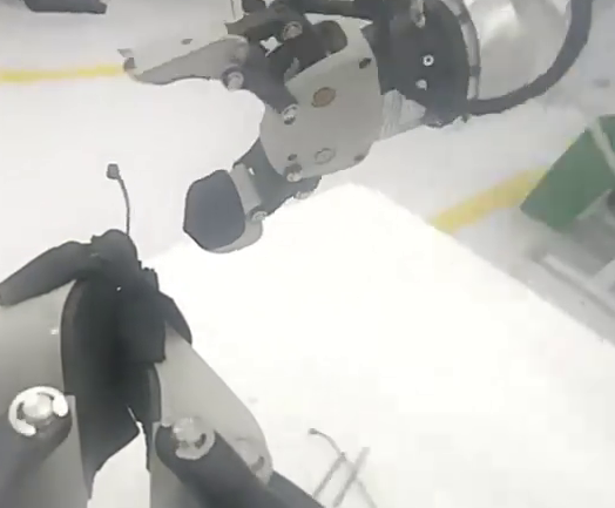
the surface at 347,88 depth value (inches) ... 10.8
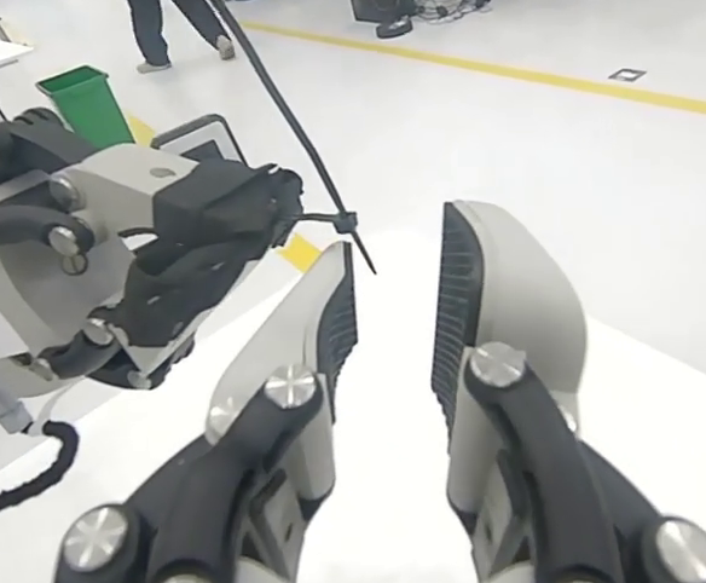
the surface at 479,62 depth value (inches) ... 105.9
